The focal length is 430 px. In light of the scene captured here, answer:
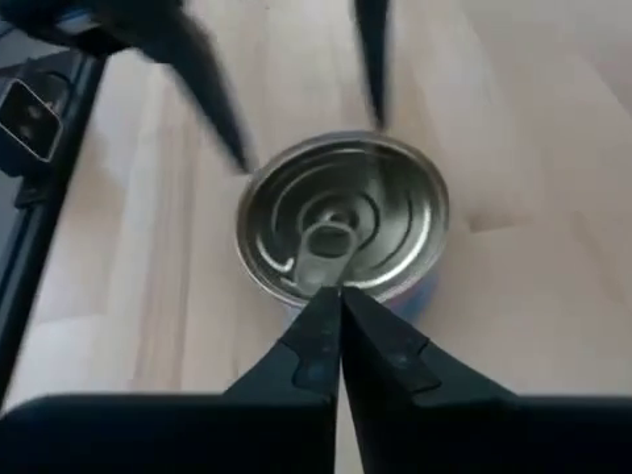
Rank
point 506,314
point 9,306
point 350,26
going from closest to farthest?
point 506,314 → point 9,306 → point 350,26

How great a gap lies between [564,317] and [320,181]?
115 millimetres

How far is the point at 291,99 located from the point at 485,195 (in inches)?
5.45

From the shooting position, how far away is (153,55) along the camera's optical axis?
160 millimetres

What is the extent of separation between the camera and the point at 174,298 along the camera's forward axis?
0.219 meters

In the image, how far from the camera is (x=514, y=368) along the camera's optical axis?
17.3 centimetres

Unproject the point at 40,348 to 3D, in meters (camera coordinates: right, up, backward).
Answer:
(-0.144, -0.058, -0.218)

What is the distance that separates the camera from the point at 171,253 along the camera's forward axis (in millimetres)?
235

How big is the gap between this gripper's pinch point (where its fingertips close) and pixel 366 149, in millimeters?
82

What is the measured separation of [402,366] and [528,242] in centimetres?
15.8

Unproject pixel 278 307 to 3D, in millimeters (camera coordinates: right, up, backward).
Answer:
(-18, -34, -206)

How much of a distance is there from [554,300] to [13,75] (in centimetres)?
33.5

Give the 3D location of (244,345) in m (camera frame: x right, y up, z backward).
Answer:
(-0.033, -0.050, -0.199)

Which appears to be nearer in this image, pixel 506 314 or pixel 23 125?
pixel 506 314

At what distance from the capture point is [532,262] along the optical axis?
19.4cm

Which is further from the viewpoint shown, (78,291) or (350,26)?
(350,26)

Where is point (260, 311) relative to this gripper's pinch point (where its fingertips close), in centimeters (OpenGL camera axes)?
(-3.4, -1.7, -9.8)

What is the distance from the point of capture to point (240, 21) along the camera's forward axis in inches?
13.68

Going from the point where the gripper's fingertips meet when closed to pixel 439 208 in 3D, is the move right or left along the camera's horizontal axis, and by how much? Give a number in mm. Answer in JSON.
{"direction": "right", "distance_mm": 37}

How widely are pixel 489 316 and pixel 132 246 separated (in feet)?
0.622

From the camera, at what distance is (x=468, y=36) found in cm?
28.2

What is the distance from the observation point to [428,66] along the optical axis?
275mm

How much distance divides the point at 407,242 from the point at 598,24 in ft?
0.726

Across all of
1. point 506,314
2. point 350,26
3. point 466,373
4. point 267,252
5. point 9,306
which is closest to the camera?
point 466,373

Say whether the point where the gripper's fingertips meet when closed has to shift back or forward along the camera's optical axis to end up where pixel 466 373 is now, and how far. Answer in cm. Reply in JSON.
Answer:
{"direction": "back", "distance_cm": 4.5}

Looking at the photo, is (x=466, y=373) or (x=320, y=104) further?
(x=320, y=104)

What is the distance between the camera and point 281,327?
0.659ft
